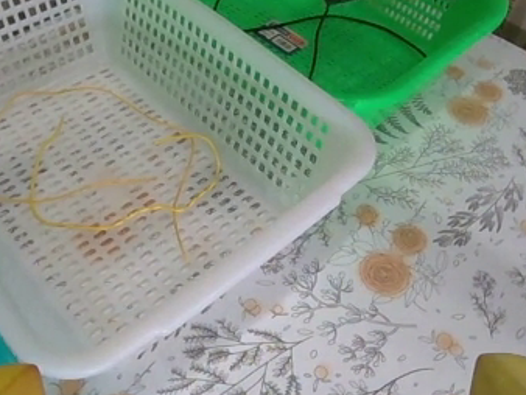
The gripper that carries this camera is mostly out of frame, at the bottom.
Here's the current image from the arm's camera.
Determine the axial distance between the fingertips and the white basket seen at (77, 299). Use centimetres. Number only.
28

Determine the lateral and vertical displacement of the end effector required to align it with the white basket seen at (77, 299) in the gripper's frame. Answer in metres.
left 0.12 and down 0.20

